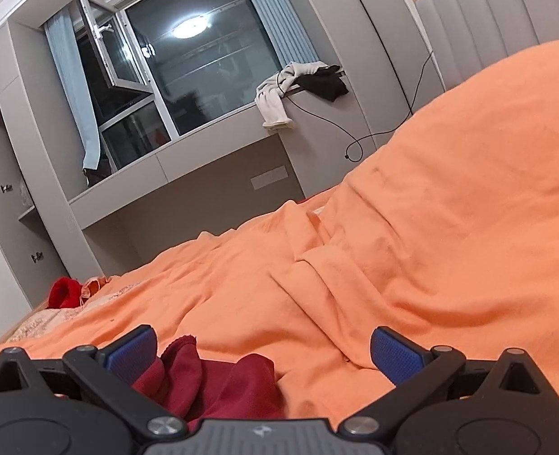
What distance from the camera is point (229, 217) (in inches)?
91.28

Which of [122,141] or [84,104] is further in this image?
[122,141]

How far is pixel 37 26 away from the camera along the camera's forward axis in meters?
1.762

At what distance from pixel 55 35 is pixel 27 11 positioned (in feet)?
1.206

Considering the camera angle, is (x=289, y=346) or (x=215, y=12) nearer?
(x=289, y=346)

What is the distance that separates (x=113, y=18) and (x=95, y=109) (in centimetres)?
74.8

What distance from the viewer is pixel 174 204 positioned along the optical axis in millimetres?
2292

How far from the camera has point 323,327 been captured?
11.46 inches

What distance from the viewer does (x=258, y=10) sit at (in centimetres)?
189.3

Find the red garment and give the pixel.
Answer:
(210,381)

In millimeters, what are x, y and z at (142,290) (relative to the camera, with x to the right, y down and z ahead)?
(-283, 128, 646)

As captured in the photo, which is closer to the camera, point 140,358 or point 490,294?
point 140,358

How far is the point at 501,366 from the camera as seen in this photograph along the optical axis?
0.227ft

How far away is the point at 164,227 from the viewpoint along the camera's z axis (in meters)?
2.327

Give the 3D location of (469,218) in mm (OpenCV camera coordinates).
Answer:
(186, -11, 292)

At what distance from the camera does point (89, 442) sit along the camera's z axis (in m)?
0.043

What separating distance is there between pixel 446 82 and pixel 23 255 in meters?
2.609

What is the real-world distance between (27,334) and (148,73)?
2.012 m
